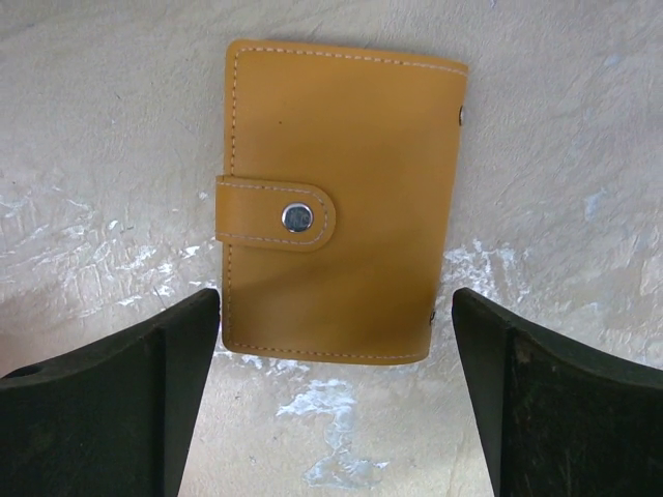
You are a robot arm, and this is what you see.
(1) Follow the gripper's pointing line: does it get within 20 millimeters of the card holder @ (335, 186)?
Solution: no
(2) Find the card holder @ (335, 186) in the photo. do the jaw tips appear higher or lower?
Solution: lower
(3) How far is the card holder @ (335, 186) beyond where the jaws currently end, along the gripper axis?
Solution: 18 millimeters
